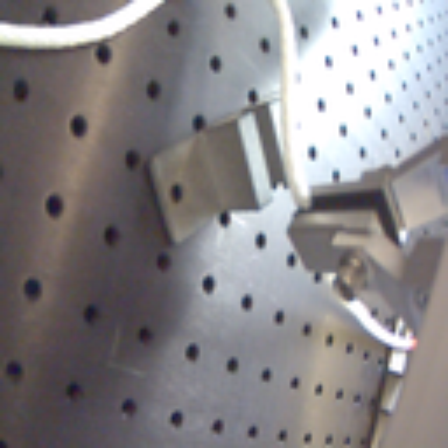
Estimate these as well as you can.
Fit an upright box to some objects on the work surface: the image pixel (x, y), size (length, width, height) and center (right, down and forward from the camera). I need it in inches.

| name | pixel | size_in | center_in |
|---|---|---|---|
| metal bracket | [225, 166] | [1.6, 1.2, 1.1] | [-0.2, -0.6, 5.9] |

